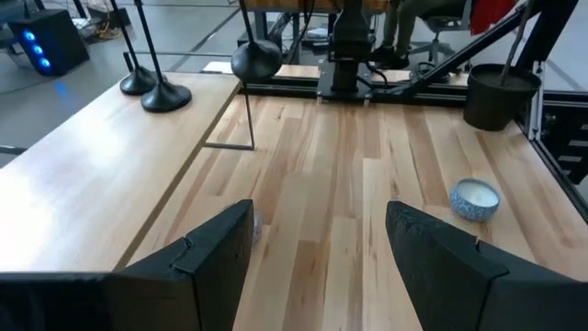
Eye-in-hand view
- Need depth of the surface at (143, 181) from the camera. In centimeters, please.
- About 30.1 centimeters.
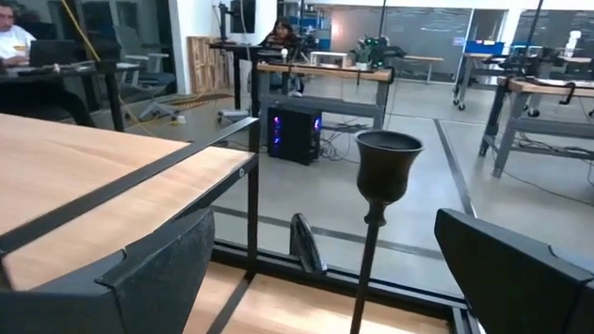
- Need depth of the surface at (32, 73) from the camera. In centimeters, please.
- About 198.4 centimeters.
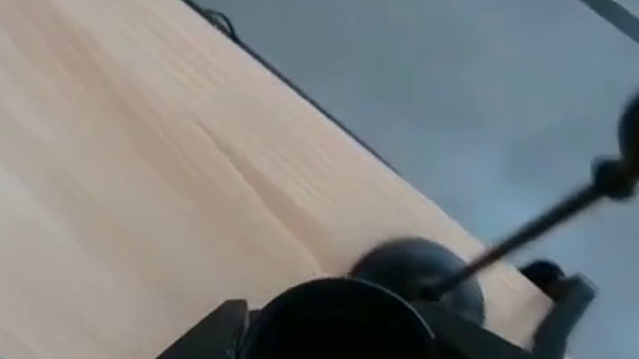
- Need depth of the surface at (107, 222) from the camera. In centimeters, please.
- About 27.9 centimeters.
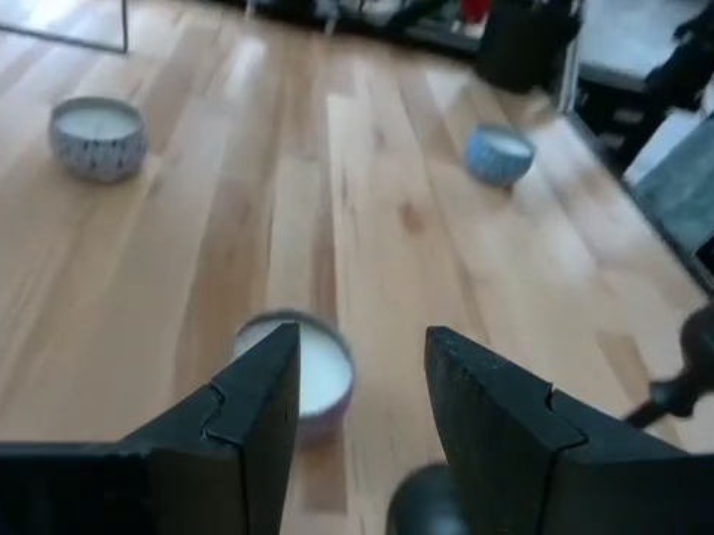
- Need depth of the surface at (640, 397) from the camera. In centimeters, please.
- About 31.5 centimeters.
